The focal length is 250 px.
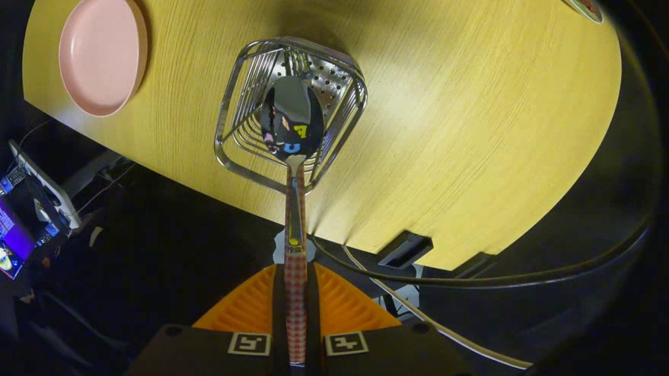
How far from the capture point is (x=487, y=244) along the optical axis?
13.96 inches

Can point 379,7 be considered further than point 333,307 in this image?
Yes

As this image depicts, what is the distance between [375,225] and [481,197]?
5.96 inches

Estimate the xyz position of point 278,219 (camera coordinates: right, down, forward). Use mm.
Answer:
(-80, 54, 357)

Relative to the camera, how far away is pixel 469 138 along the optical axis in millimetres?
234

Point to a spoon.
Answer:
(294, 114)

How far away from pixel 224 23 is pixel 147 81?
0.446 feet

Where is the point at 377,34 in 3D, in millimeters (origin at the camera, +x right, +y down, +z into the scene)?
(42, -148, 174)

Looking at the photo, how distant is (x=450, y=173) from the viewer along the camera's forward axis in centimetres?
26.8

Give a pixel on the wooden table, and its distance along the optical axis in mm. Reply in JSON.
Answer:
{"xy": [474, 114], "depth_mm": 215}

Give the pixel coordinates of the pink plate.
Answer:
[102,52]

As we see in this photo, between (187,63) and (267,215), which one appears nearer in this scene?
(187,63)

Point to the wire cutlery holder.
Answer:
[337, 84]

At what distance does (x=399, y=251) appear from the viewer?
1.134ft

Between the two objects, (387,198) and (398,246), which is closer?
(387,198)

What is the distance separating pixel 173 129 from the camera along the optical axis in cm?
26.2

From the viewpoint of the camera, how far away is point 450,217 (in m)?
0.316

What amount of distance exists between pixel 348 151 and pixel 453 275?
345 mm

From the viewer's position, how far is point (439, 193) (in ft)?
0.951

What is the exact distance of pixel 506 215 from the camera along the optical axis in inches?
12.07

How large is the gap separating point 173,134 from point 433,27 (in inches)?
12.89
